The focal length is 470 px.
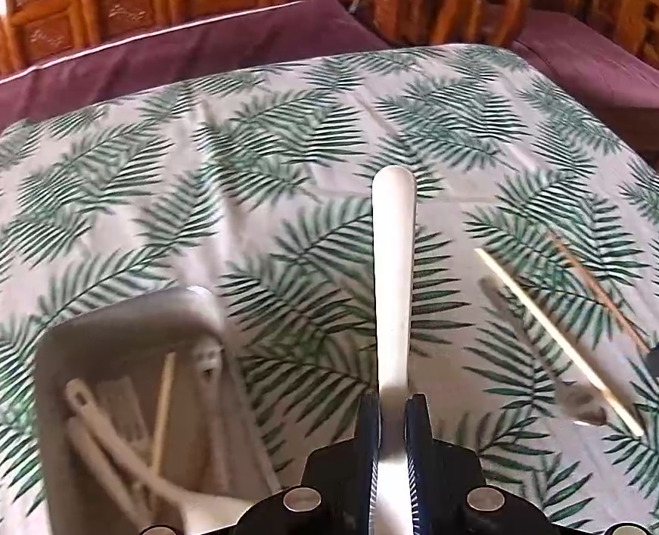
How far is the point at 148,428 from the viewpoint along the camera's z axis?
0.853ft

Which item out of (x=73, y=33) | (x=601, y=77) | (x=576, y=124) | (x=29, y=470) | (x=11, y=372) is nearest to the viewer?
(x=29, y=470)

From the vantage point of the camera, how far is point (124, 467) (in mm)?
238

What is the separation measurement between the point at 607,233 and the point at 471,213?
139mm

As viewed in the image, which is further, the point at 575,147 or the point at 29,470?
the point at 575,147

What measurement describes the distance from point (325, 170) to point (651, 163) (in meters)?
1.151

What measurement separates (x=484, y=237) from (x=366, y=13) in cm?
83.7

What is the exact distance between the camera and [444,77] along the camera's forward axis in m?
0.574

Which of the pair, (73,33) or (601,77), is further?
(73,33)

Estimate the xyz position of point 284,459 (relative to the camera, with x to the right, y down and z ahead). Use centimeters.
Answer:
(-2.8, 11.1, 25.5)

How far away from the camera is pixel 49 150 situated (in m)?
0.462

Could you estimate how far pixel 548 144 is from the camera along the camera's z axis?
0.479m

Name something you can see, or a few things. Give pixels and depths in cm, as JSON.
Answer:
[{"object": "pale chopstick", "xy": [559, 341], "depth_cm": 30.4}, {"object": "brown chopstick", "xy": [602, 295], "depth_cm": 33.6}, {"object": "metal utensil", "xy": [578, 403], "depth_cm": 27.5}, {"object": "grey tray", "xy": [128, 308], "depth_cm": 26.5}, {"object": "white spoon", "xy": [393, 261], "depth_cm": 13.8}]

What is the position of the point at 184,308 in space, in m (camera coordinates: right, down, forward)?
(-0.090, 0.024, 0.278)

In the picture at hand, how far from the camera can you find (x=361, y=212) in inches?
15.42

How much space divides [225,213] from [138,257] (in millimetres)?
83

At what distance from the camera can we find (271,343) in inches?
12.07

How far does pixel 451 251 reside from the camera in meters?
0.364
